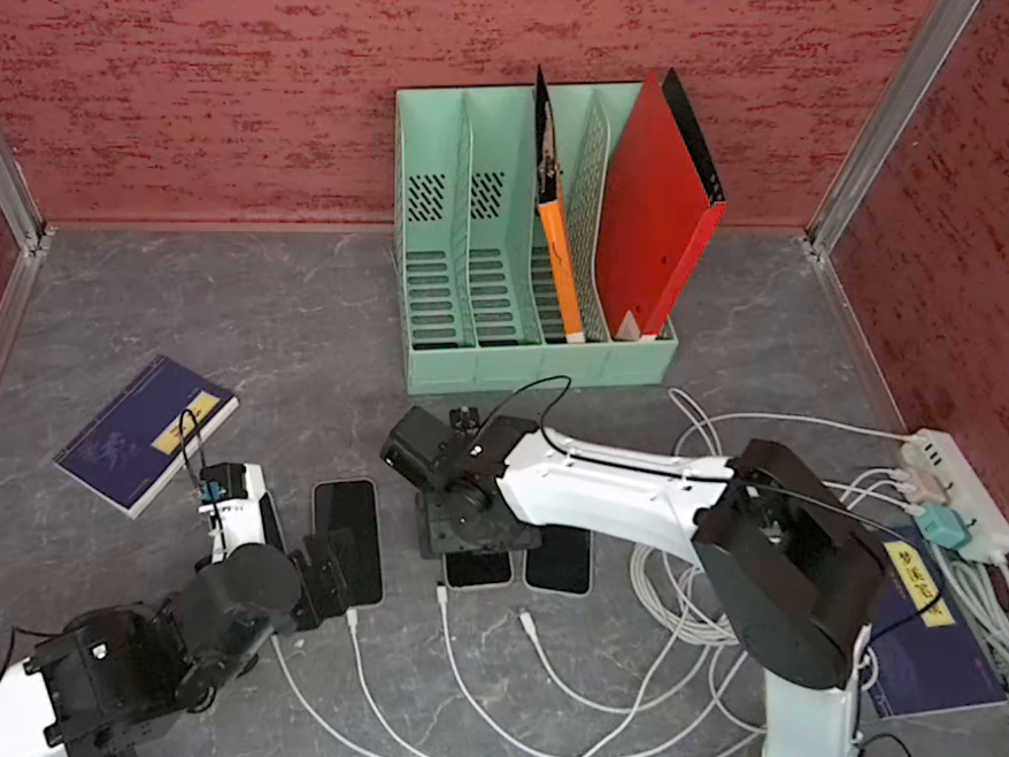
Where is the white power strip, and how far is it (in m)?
(991, 537), 0.900 m
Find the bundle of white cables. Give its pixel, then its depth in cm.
(883, 499), 92.4 cm
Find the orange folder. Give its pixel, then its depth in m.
(546, 147), 0.900 m
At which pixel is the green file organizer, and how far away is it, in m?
(479, 297), 1.154 m
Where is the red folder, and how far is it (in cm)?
(652, 199), 99.7 cm
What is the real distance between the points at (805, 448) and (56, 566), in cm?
88.4
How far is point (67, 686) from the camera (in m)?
0.525
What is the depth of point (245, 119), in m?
1.123
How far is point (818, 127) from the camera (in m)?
1.128
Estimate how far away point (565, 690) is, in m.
0.824
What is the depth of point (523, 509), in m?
0.646
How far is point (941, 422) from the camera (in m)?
1.019
